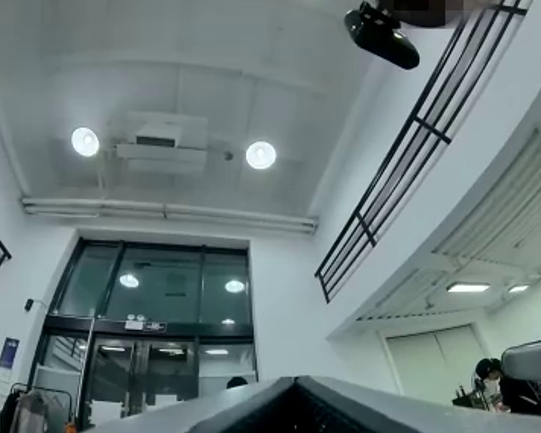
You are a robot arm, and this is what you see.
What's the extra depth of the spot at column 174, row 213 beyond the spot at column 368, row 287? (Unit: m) Roughly 1.76 m.
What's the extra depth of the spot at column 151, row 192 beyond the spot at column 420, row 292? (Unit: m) Roughly 1.78 m.
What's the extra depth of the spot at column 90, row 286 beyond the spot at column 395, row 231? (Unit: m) Roughly 1.07 m.
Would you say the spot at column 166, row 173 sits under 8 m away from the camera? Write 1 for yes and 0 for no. 1
